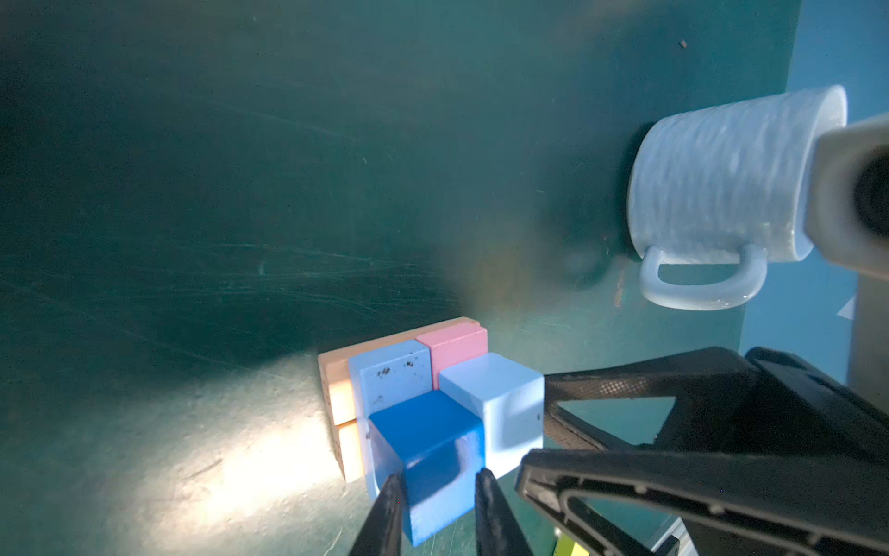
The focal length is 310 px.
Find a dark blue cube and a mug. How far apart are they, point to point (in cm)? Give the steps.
Dark blue cube: at (427, 437), depth ≈ 10.1 cm
Mug: at (720, 167), depth ≈ 18.2 cm
Gap in the image plane ≈ 20.4 cm
Depth gap = 18.2 − 10.1 = 8.1 cm
Straight-line distance = √(gap in the image plane² + depth gap²) = √(20.4² + 8.1²) = 21.9 cm
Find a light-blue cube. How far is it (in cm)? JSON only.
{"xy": [495, 387], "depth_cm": 11.3}
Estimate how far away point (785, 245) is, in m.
0.170
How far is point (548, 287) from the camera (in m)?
0.198
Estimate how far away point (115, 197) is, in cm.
8.9
